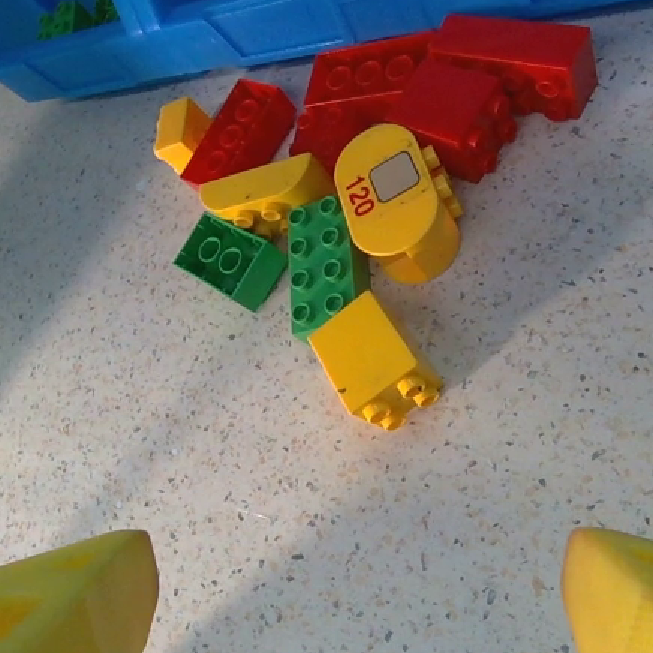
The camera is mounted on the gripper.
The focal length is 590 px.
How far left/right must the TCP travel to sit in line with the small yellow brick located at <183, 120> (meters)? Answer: left by 0.092
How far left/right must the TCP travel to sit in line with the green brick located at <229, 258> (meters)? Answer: left by 0.060
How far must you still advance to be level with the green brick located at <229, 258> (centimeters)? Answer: 20.4
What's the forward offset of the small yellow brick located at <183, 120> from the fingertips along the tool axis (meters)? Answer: 0.264
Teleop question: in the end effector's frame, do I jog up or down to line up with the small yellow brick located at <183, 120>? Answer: up
